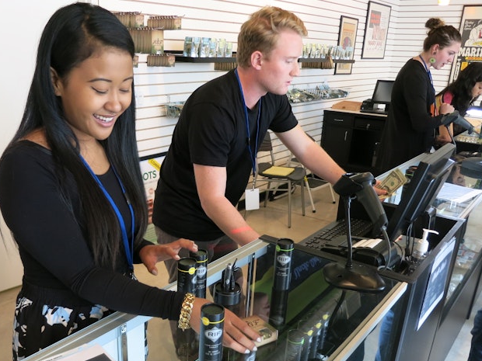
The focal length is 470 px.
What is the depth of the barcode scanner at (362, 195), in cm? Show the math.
Endpoints: (358, 172), (377, 230)
Physical size ~ 17.5 cm
Apparent size = sqrt((377 - 358)**2 + (230 - 172)**2) = 61 px
Depth = focal length * physical size / apparent size = 470 * 17.5 / 61 = 134.8 cm
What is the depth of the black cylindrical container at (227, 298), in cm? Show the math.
Endpoints: (236, 282), (236, 315)
Physical size ~ 9.6 cm
Apparent size = 315 - 282 = 33 px
Depth = focal length * physical size / apparent size = 470 * 9.6 / 33 = 136.7 cm
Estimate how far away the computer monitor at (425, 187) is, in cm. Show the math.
Endpoints: (451, 145), (391, 239)
Physical size ~ 37.6 cm
Apparent size = sqrt((451 - 391)**2 + (239 - 145)**2) = 112 px
Depth = focal length * physical size / apparent size = 470 * 37.6 / 112 = 157.8 cm
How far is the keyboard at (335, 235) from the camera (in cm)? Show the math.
Endpoints: (298, 243), (372, 226)
Physical size ~ 29.5 cm
Apparent size = sqrt((372 - 298)**2 + (243 - 226)**2) = 76 px
Depth = focal length * physical size / apparent size = 470 * 29.5 / 76 = 182.4 cm
